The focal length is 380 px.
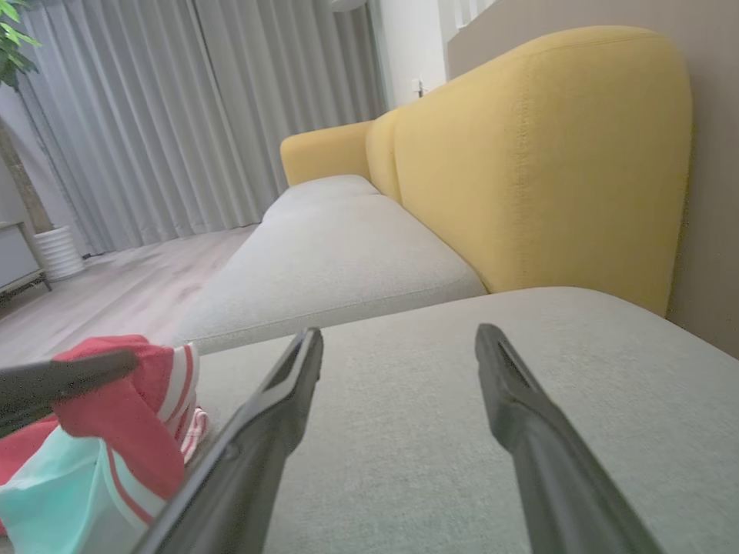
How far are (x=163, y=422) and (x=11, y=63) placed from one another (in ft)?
11.727

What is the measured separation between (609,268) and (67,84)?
4.137m

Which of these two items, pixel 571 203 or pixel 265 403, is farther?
pixel 571 203

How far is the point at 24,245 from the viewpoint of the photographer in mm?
2532

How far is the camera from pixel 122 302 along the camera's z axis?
6.801ft

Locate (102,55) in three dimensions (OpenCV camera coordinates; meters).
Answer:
(-2.117, -1.763, 3.209)

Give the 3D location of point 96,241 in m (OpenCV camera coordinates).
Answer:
(-2.471, -0.312, 3.596)

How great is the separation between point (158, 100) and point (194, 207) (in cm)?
89.1

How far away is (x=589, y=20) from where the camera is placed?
733 millimetres

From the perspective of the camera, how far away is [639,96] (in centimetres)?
51.4

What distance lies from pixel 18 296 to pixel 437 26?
3.189m

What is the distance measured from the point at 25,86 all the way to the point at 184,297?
2737 mm

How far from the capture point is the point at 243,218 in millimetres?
3672

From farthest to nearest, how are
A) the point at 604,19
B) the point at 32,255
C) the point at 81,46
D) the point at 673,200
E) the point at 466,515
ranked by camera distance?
the point at 81,46 > the point at 32,255 > the point at 604,19 > the point at 673,200 > the point at 466,515

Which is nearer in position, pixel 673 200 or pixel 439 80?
pixel 673 200

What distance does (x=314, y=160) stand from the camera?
2780 mm

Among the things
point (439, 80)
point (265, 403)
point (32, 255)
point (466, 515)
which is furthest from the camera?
point (32, 255)

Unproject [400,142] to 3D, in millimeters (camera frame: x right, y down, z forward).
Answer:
(120, -506, 1476)

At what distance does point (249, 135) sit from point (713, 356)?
146.12 inches

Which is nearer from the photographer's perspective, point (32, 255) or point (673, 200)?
point (673, 200)

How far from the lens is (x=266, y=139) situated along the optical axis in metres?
3.524

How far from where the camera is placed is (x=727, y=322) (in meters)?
0.518

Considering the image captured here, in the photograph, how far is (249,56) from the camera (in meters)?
3.341
